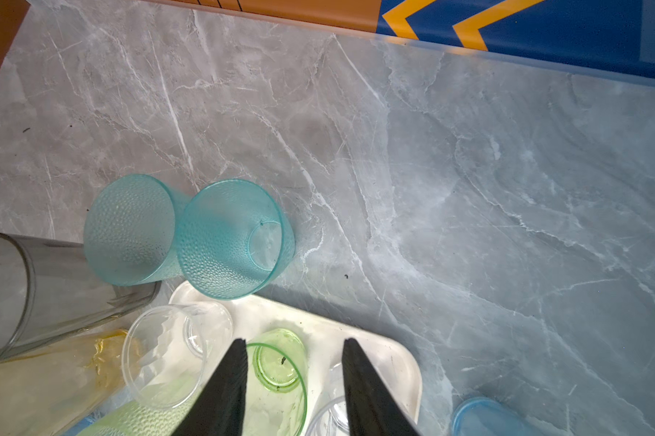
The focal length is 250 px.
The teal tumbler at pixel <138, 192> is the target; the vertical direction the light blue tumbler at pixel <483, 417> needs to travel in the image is up.
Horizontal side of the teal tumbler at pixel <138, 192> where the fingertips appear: right
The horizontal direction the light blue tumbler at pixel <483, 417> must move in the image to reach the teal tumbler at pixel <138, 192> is left.
